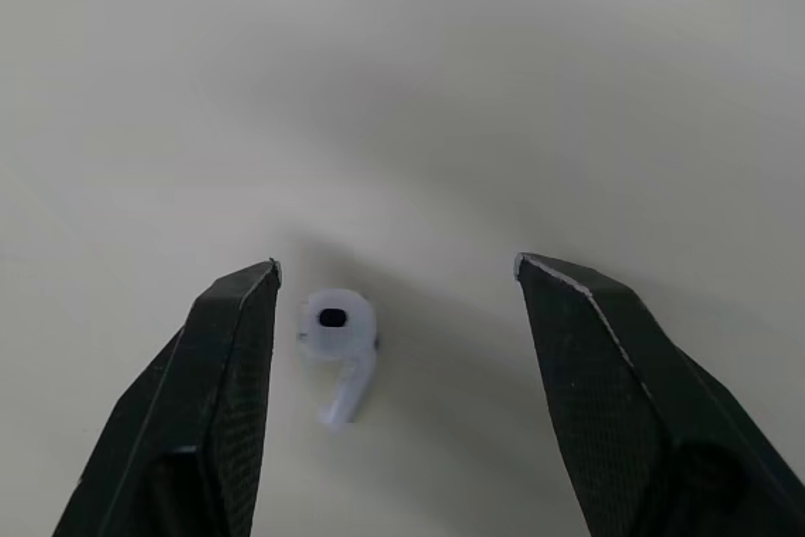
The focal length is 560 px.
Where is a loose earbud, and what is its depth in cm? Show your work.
Pixel: (337, 346)
Endpoints: (337, 288), (337, 427)
Size in the image = 427 - 288 = 139 px
True size ~ 2.9 cm
Depth = focal length * true size / size in the image = 560 * 2.9 / 139 = 11.7 cm
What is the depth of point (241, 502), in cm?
7.1
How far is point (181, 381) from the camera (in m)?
0.07
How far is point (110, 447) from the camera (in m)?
0.06
